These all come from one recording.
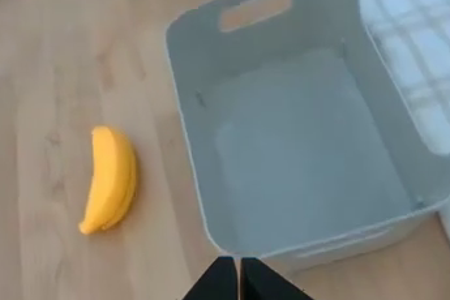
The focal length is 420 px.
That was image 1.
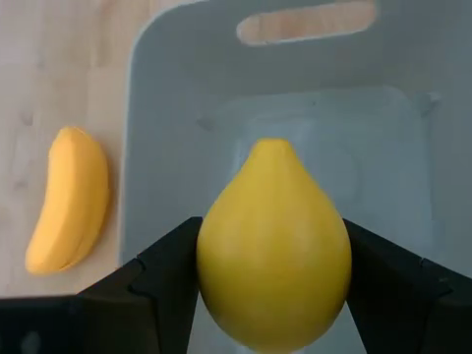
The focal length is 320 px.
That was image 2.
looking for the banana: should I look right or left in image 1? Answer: Left
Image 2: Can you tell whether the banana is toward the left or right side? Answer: Left
